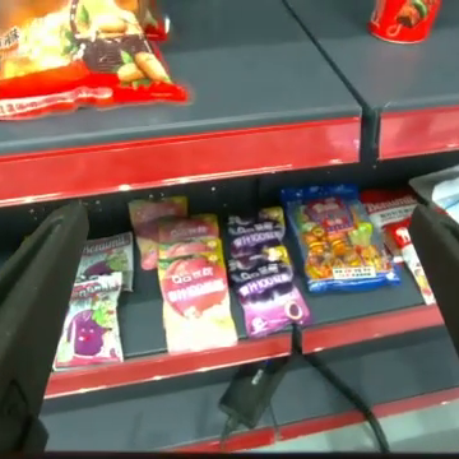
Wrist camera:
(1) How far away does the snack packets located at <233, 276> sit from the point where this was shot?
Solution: 73.7 centimeters
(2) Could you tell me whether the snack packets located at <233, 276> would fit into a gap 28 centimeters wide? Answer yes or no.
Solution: Yes
